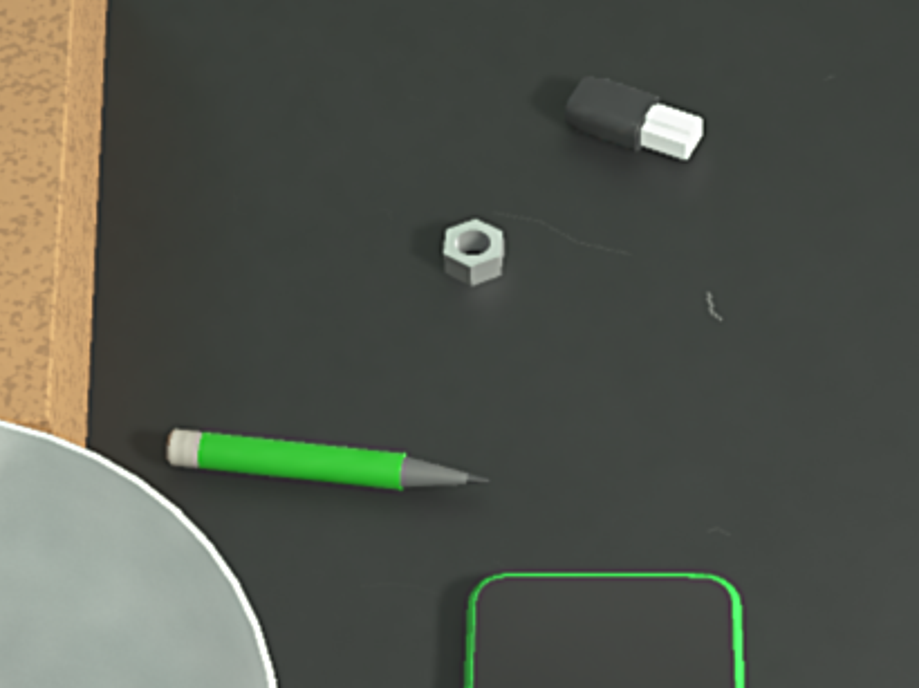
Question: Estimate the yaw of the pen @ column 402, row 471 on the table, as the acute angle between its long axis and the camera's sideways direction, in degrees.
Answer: 10°

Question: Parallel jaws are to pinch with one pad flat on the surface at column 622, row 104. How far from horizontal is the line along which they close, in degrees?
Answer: 89°

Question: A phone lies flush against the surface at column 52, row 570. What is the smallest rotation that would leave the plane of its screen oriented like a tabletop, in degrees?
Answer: 83°

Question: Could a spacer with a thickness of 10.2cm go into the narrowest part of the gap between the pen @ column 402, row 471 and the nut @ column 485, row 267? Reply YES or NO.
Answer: NO

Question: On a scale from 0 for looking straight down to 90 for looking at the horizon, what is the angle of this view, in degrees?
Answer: 41°

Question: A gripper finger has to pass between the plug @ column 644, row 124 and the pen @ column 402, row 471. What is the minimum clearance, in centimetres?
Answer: 13.2cm

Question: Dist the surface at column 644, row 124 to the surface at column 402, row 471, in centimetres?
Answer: 14.6cm

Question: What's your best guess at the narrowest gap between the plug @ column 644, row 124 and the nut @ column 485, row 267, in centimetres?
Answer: 5.1cm

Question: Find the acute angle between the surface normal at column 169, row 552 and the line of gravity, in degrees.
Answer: 88°

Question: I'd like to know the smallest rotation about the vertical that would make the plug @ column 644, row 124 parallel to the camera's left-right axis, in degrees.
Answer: 27°

